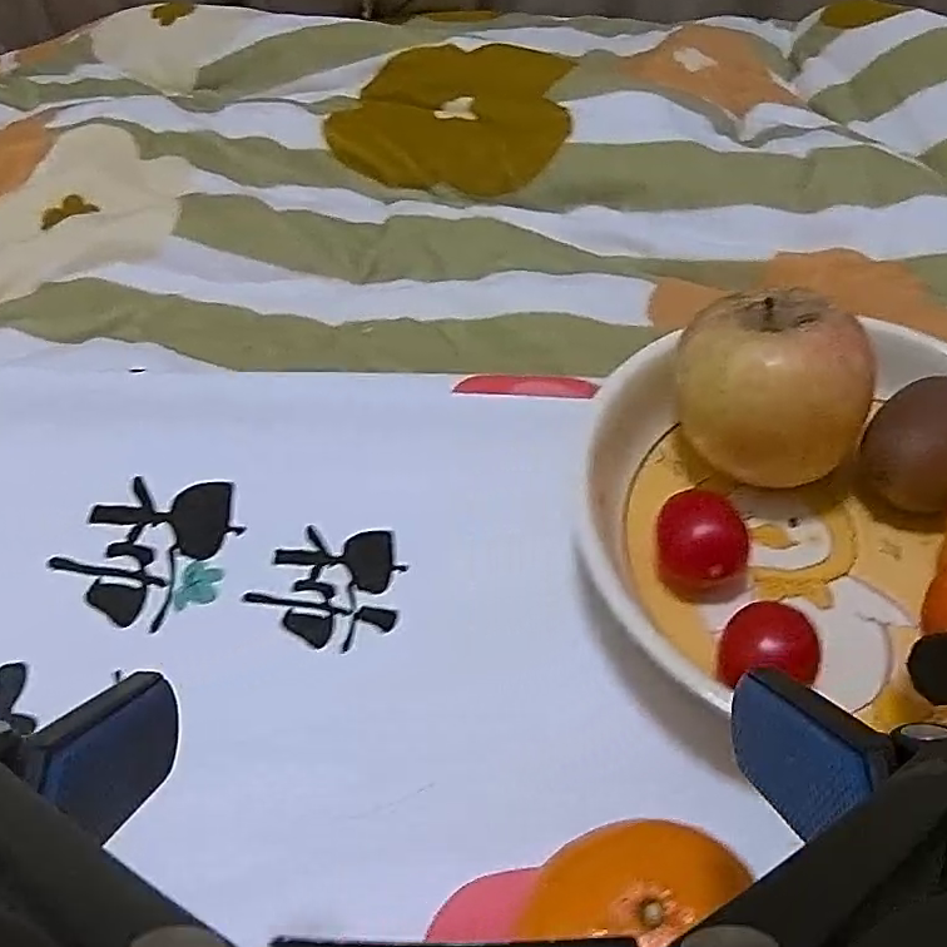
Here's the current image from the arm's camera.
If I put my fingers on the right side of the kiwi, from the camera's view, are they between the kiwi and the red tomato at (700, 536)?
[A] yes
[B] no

B

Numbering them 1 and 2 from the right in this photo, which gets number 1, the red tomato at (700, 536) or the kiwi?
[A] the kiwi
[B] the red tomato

A

